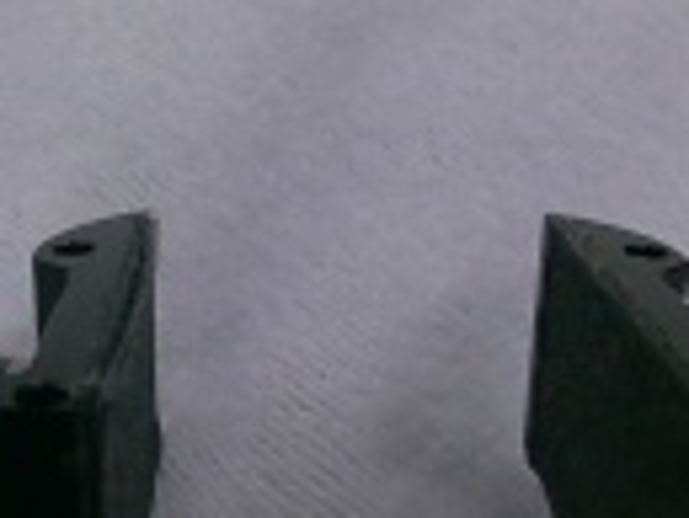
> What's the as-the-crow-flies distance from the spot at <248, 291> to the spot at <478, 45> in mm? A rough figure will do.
47 millimeters
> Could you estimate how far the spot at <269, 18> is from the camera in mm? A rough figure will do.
141 millimeters
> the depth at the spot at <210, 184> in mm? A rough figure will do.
117 millimeters
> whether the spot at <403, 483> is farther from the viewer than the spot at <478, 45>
No
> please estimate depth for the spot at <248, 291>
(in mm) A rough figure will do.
113 millimeters
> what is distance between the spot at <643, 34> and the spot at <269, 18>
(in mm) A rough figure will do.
46 millimeters
